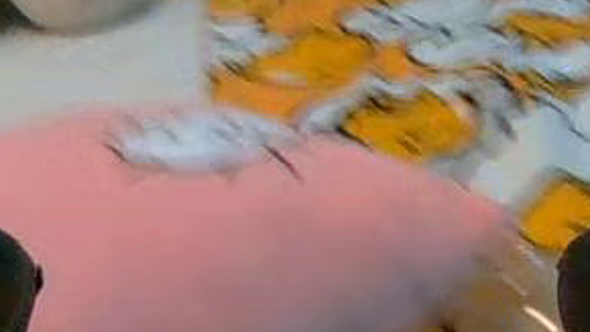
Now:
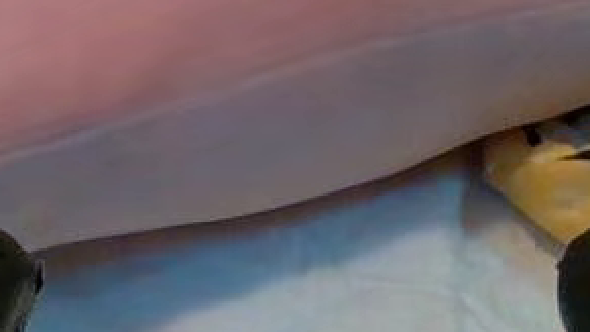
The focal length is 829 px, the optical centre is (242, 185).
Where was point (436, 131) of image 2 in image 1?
out of view
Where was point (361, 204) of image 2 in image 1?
out of view
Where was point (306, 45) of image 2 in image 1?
out of view
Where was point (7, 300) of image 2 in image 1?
on the gripper
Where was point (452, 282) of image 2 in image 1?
out of view
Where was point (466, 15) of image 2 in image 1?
out of view
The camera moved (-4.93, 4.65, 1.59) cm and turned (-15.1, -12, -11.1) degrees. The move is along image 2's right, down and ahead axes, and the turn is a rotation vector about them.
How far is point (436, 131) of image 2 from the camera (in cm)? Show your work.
Match in image 1: out of view, so can't triangulate
Estimated depth ≈ 29.4 cm
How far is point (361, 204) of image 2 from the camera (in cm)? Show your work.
Match in image 1: out of view, so can't triangulate
Estimated depth ≈ 33.4 cm
